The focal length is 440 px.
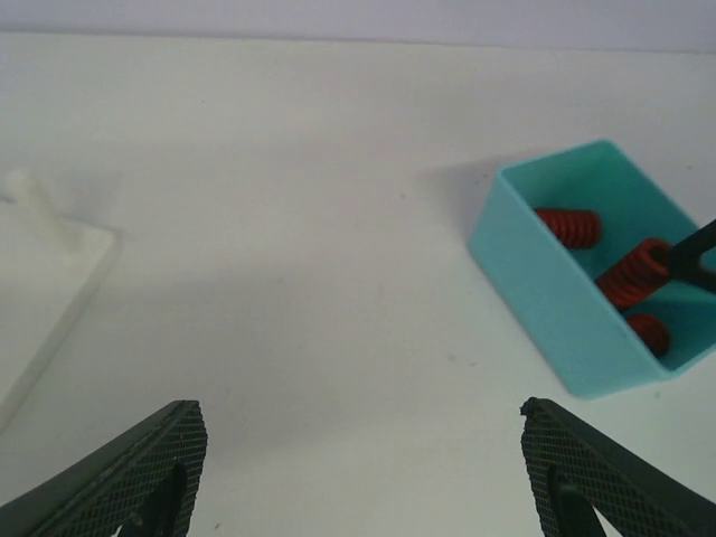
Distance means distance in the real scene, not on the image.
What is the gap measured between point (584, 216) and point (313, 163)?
20.0 centimetres

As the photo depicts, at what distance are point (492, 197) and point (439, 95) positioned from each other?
0.608 feet

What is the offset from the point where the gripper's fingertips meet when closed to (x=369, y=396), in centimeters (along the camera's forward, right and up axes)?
(15.0, 0.7, -3.5)

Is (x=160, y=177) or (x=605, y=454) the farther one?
(x=160, y=177)

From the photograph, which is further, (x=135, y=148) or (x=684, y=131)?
(x=684, y=131)

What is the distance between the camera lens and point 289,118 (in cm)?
35.4

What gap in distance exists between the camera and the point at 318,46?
0.413 m

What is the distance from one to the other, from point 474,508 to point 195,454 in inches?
7.14

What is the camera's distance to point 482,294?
0.295 meters

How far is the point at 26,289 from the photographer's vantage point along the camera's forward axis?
0.230m

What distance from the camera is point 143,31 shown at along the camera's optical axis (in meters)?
0.382

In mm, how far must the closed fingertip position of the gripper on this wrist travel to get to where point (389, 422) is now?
152

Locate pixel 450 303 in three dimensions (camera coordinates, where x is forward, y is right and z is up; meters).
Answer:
(0.287, 0.061, -0.020)

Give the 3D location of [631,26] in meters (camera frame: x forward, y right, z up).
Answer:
(0.498, 0.316, 0.283)

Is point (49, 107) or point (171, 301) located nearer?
point (171, 301)

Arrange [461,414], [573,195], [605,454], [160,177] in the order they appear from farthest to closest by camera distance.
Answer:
[573,195]
[160,177]
[461,414]
[605,454]

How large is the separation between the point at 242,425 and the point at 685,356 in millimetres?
238

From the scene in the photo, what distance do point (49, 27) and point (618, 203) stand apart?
47.0 centimetres

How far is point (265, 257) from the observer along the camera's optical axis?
28.0cm

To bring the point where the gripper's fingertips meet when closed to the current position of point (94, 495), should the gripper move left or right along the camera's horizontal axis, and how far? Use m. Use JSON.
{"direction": "left", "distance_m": 0.037}

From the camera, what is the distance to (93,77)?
0.340 meters

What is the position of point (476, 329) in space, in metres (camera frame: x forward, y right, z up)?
(0.280, 0.076, -0.036)

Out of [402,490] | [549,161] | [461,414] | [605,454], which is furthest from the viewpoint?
[549,161]

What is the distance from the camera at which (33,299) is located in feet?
0.749

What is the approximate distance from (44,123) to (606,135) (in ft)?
1.568

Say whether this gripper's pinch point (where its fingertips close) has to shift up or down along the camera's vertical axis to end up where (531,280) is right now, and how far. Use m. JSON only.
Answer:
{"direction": "up", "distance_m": 0.030}

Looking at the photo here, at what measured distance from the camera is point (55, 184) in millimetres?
282
